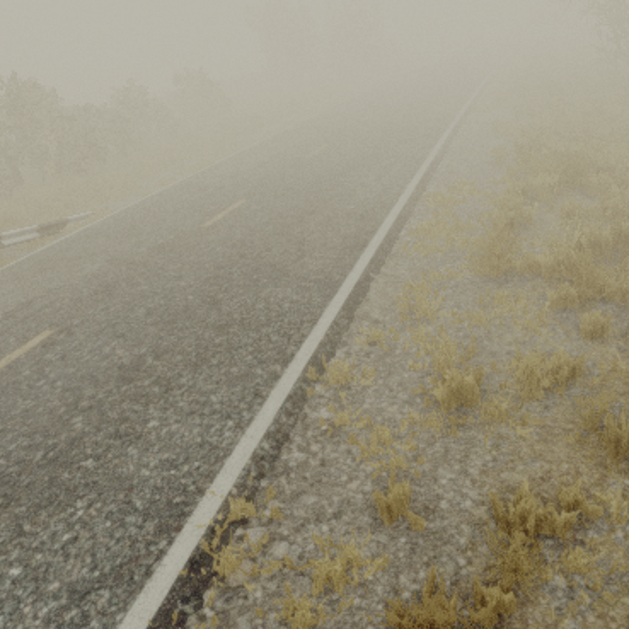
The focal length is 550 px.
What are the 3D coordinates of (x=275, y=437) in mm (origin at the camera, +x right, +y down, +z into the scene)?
(-335, 1086, 4913)

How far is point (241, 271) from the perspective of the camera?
8.29m

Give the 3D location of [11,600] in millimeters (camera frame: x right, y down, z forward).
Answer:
(-1961, 1857, 3717)

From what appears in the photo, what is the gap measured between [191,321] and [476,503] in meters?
4.30

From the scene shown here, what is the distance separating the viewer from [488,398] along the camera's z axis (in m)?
4.74

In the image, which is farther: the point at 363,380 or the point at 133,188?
the point at 133,188

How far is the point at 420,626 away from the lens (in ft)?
9.49

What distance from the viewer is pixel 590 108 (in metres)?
15.6

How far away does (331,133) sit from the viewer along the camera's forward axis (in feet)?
61.5

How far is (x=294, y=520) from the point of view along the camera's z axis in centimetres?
415

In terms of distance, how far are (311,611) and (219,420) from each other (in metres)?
2.07

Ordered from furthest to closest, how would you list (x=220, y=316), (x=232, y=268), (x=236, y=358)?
(x=232, y=268), (x=220, y=316), (x=236, y=358)

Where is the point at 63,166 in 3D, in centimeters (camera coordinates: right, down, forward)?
(-882, -529, 1980)

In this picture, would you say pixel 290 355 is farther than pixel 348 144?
No

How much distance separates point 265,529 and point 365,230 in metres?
6.13

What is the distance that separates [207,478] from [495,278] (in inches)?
183

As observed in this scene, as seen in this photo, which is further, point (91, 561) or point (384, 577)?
point (91, 561)

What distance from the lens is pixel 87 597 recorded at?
366cm

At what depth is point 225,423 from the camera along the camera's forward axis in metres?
5.08

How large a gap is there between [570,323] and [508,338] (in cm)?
74

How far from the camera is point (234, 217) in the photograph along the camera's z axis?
11005 mm

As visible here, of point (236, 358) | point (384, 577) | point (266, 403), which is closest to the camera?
point (384, 577)
